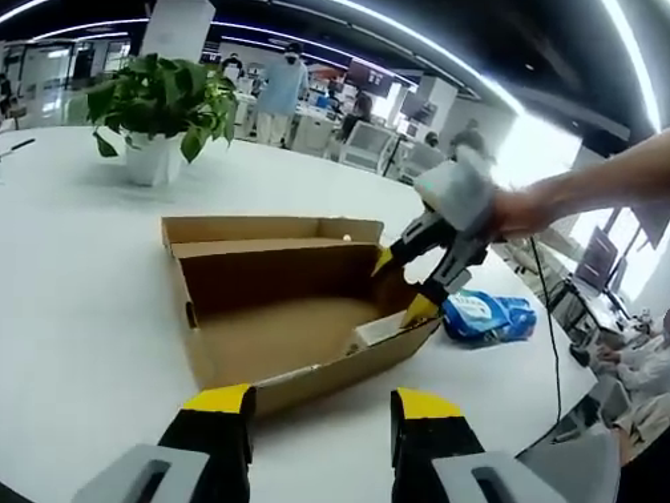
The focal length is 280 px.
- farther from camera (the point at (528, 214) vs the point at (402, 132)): The point at (402, 132)
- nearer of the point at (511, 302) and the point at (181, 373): The point at (181, 373)
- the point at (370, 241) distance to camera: 44.2 cm
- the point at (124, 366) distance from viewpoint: 20.8 cm
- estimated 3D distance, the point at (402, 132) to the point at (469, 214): 371.4 cm
